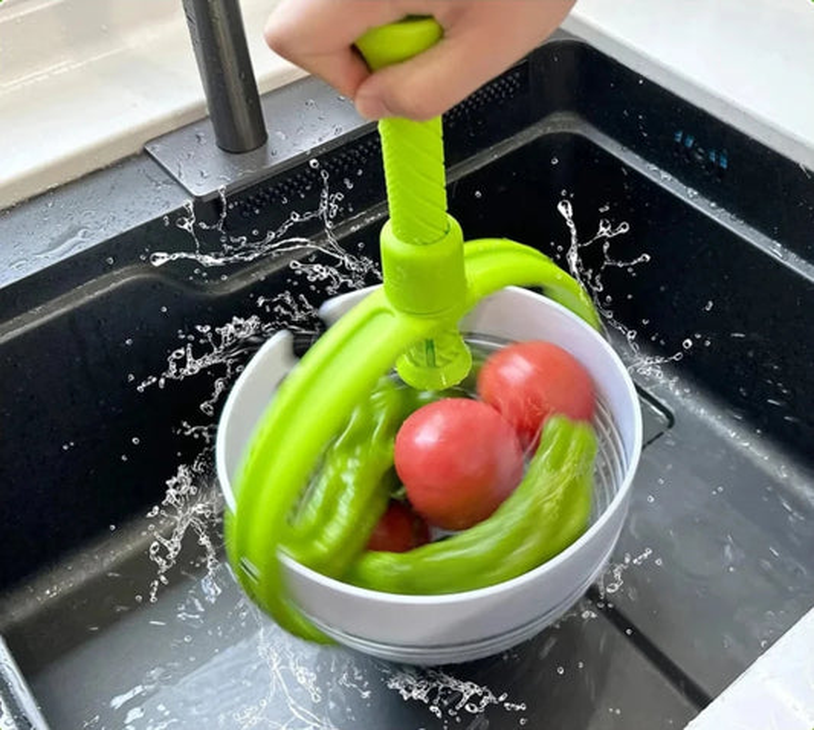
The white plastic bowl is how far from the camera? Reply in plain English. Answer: The range from the camera to the white plastic bowl is 74.2 centimeters.
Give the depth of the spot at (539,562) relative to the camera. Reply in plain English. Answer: The depth of the spot at (539,562) is 76.2 centimeters.
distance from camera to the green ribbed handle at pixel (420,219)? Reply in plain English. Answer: Measured from the camera, the green ribbed handle at pixel (420,219) is 69.2 centimeters away.
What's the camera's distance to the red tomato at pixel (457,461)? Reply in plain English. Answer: Relative to the camera, the red tomato at pixel (457,461) sits at a depth of 77.4 centimeters.
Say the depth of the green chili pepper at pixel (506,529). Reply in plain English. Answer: The camera depth at the green chili pepper at pixel (506,529) is 76.0 centimeters.
